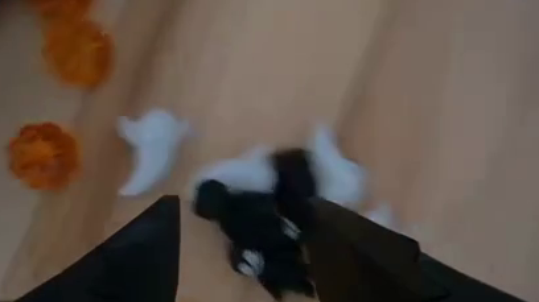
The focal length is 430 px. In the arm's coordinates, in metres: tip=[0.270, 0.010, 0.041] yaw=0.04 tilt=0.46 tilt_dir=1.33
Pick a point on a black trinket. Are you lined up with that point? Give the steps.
Black trinket: at (259, 234)
Where the gripper would land: (228, 212)
Error right in the picture ≈ 0.011 m
Error up in the picture ≈ -0.008 m
Picture right, in the arm's axes = (cos(yaw), sin(yaw)) = (cos(0.04), sin(0.04)) = (0.999, 0.040)
Picture up, in the arm's axes = (-sin(yaw), cos(yaw)) = (-0.040, 0.999)
Move = error right × picture right + error up × picture up = 0.011 × (0.999, 0.040) + (-0.008) × (-0.040, 0.999) = (0.011, -0.008) m
New position = tip + move = (0.270, 0.010) + (0.011, -0.008) = (0.281, 0.002) m
Length of the move = √(0.011² + (-0.008)²) = 0.014 m
Lined up (within 0.02 m)? 0.014 < 0.02, so yes
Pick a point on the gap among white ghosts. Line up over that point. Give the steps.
Gap among white ghosts: at (185, 174)
Where the gripper would land: (228, 212)
Error right in the picture ≈ -0.014 m
Error up in the picture ≈ 0.013 m
Picture right, in the arm's axes = (cos(yaw), sin(yaw)) = (cos(0.04), sin(0.04)) = (0.999, 0.040)
Picture up, in the arm's axes = (-sin(yaw), cos(yaw)) = (-0.040, 0.999)
Move = error right × picture right + error up × picture up = -0.014 × (0.999, 0.040) + 0.013 × (-0.040, 0.999) = (-0.015, 0.012) m
New position = tip + move = (0.270, 0.010) + (-0.015, 0.012) = (0.255, 0.022) m
Length of the move = √((-0.015)² + 0.012²) = 0.019 m
Lined up already (within 0.02 m)? 0.019 < 0.02, so yes
